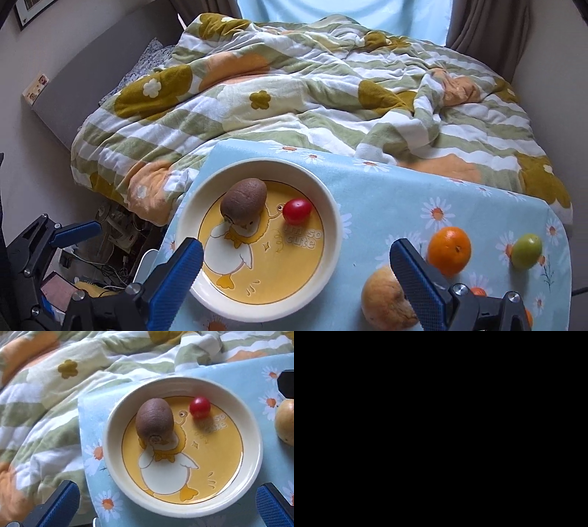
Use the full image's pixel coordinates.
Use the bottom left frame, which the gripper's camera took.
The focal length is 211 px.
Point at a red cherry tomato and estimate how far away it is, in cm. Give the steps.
Position in the image: (200, 408)
Opposite edges: (198, 419), (201, 396)
Size in pixels = sqrt((201 - 198)^2 + (419 - 396)^2) = 23 px
Real size: about 3.2 cm
Distance from the camera = focal length * real size / size in pixels = 211 * 3.2 / 23 = 29.4 cm
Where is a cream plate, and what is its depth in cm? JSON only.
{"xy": [251, 432], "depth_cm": 26.6}
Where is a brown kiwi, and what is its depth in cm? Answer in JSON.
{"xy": [154, 420], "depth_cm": 25.6}
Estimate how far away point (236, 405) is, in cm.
28.8
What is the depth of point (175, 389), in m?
0.316
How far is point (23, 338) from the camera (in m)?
0.571
